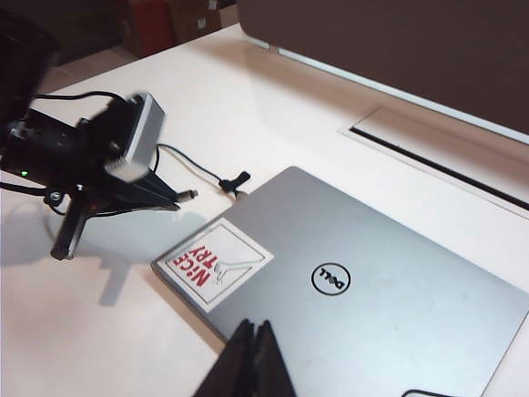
Prompt: How distant is the white sticker near (221, 258) from the gripper fingertips?
[a] 37 cm
[b] 18 cm
[c] 75 cm
Response: a

Prompt: How far does the silver laptop near (375, 310) sit to either side of the jaws?
[a] 8 cm to the left
[b] 8 cm to the right
Response: b

Prompt: Measured only along the gripper's pointing direction, how far away from the fingertips is the silver laptop near (375, 310)?
[a] 21 cm
[b] 15 cm
[c] 11 cm
Response: a

